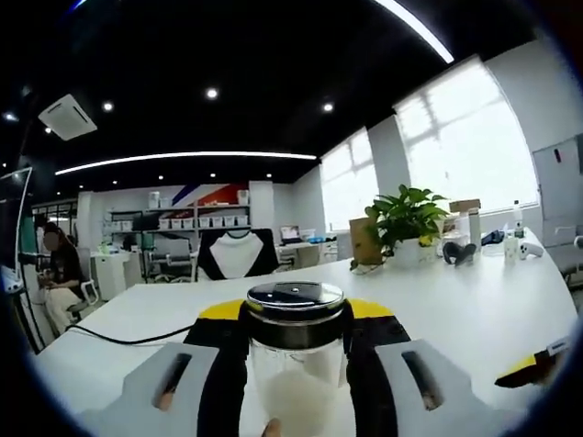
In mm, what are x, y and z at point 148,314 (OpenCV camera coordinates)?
(-411, 274, 385)

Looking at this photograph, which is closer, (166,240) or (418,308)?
(418,308)

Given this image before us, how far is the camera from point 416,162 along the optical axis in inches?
83.47

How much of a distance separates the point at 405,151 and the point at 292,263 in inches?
114.89

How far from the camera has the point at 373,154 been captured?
283.4 cm

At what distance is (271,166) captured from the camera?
530.2 centimetres

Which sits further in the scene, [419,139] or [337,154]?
[337,154]

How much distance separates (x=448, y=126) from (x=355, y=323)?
2.644 m

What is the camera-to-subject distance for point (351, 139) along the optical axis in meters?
3.377

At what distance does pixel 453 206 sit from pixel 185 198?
18.195 feet

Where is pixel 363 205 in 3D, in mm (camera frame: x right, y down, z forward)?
(1260, -233, 3231)

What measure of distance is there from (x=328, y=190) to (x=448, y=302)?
406.6cm

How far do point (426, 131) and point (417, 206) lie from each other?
202.0 centimetres

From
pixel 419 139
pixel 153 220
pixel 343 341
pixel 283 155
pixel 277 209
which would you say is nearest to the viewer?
pixel 343 341

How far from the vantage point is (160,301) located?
20.07 inches

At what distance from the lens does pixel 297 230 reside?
3.431 metres

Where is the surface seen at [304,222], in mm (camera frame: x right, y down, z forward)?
(360, 115, 5401)

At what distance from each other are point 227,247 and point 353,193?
9.483 ft

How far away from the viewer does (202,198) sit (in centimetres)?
487.3

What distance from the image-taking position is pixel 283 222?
5.392 metres

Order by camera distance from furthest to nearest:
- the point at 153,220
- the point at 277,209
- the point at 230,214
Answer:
the point at 277,209, the point at 230,214, the point at 153,220

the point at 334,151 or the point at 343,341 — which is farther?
the point at 334,151

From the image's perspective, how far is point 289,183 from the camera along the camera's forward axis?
5.787 meters
